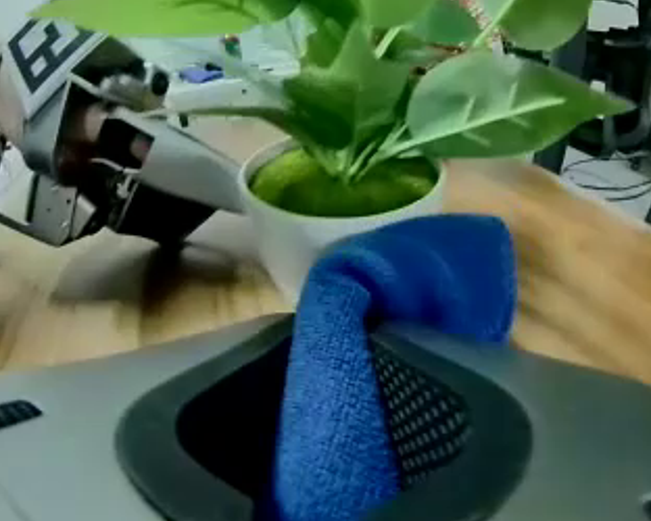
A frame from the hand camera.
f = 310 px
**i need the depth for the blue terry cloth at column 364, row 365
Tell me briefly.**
8.8 cm.

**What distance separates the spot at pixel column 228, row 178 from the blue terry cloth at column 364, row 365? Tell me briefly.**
roughly 13.1 cm

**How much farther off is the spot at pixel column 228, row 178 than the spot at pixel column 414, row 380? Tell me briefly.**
Around 9.2 cm deeper.

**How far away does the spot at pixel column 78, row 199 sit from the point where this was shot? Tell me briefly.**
About 16.4 cm from the camera.

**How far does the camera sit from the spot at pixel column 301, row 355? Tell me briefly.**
It's roughly 8.8 cm from the lens.

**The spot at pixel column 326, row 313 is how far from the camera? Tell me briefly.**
Roughly 9.8 cm.

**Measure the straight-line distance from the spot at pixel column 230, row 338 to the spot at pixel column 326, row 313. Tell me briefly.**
I'd say 2.9 cm.

